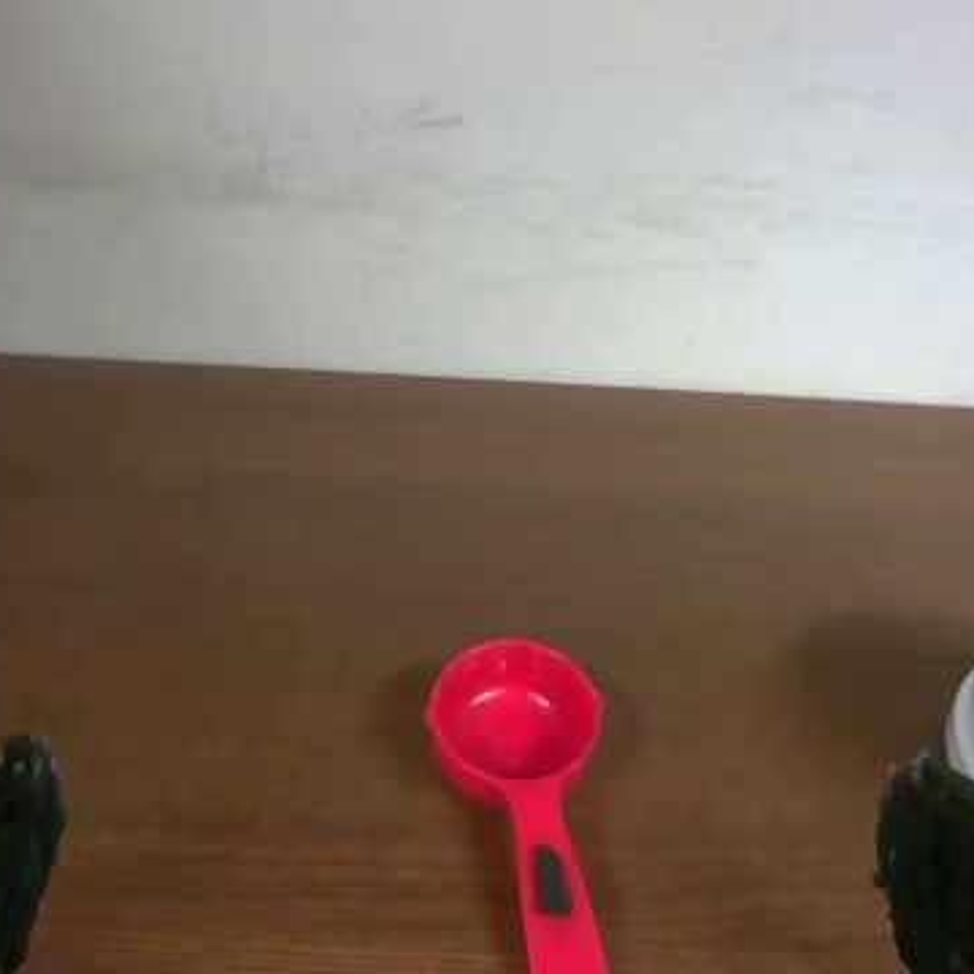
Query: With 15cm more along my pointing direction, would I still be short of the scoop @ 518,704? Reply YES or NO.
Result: YES
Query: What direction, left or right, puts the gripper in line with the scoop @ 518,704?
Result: My answer: right.
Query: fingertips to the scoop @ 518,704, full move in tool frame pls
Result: Move the gripper 1.3cm right, 14.2cm down and 18.6cm forward.
